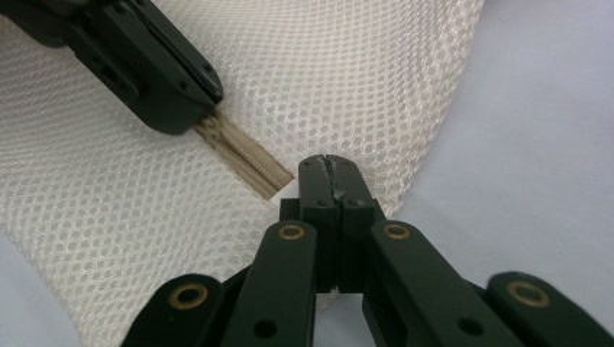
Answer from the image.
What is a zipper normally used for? Opening and closing fabric items
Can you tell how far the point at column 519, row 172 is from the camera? 4.4 inches
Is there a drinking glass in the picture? No, there isn't one.
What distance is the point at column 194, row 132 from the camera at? 5.0 inches
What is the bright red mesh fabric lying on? The mesh fabric is actually off-white, not red, and it lies on a pale, plain surface.
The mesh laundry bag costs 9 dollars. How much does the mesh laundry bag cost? The mesh laundry bag costs 9 dollars.
